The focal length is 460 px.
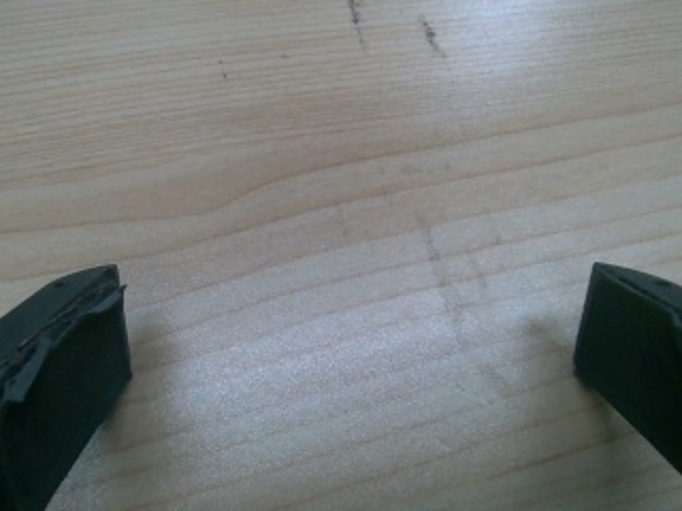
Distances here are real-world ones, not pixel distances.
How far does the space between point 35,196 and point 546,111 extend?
14.3 centimetres

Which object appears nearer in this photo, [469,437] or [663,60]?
[469,437]

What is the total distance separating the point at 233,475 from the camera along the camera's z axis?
0.300 feet

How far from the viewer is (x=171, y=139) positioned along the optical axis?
0.399 ft

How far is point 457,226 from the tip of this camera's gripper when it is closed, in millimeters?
33

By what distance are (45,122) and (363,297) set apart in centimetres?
9.9

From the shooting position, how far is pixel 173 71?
0.131 meters

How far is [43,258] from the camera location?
104 millimetres

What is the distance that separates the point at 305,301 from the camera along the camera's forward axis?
10.8 cm

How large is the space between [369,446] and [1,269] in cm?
9.4

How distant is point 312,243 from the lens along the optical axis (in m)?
0.114

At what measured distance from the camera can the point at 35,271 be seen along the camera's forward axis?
103 mm

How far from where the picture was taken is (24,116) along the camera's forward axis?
120 mm

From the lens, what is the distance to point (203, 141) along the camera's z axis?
0.122 m

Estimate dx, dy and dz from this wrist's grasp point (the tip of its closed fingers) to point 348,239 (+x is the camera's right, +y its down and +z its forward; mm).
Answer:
(1, -10, 3)

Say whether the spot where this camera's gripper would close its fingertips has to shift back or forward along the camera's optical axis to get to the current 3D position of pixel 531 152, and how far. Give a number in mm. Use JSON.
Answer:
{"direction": "forward", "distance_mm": 20}

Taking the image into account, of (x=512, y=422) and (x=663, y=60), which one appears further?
(x=663, y=60)

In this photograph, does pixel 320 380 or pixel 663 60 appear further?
pixel 663 60

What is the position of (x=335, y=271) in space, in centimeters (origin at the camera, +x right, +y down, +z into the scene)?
(-0.2, 0.4, 11.2)

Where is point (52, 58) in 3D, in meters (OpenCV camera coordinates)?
(-0.086, -0.059, 0.130)

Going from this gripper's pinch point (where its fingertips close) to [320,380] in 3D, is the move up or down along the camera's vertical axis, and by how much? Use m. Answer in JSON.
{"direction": "down", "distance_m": 0.021}

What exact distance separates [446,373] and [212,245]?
0.062 m

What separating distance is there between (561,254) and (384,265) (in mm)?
45

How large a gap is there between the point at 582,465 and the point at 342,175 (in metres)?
0.085

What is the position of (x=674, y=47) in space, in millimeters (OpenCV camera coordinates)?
(105, -66, 154)
